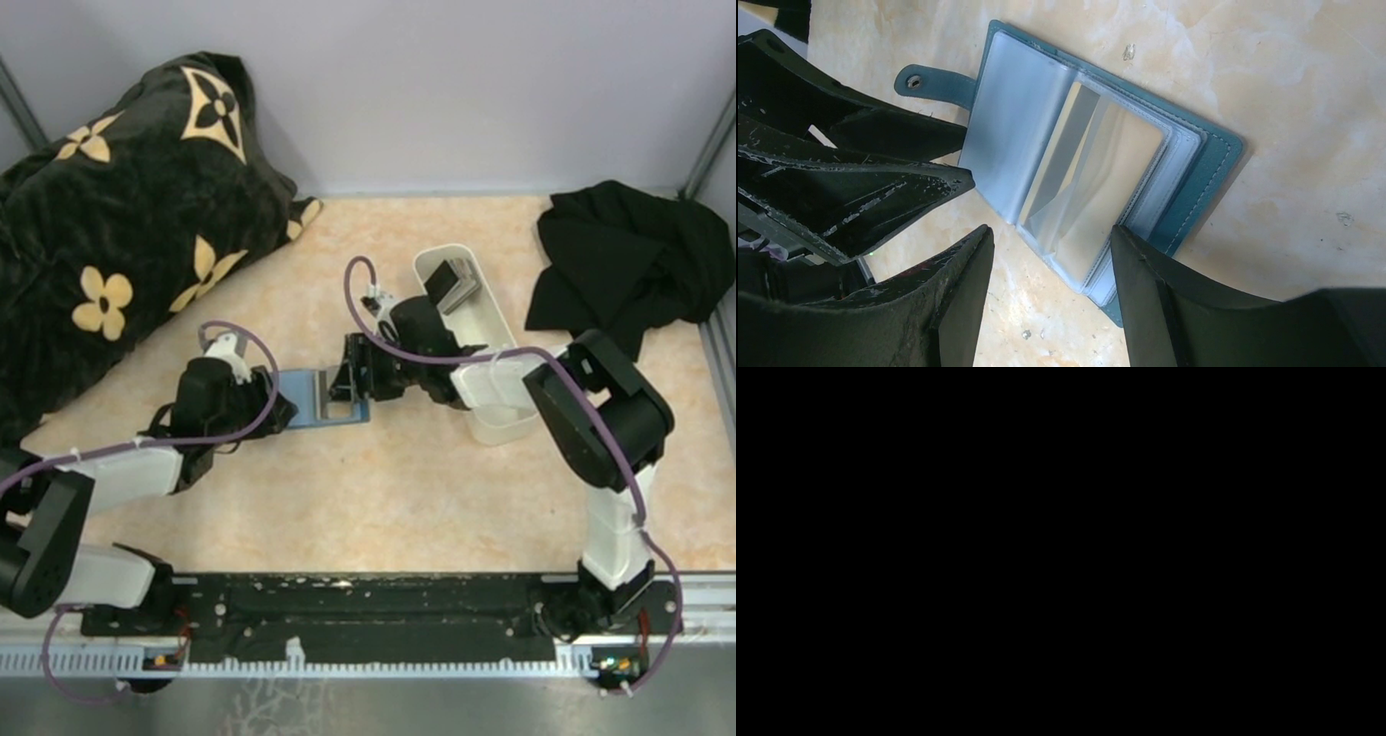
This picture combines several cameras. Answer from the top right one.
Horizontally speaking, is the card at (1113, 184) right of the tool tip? Yes
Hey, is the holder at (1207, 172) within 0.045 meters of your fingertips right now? No
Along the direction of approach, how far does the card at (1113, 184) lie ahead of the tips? Something like 0.018 meters.
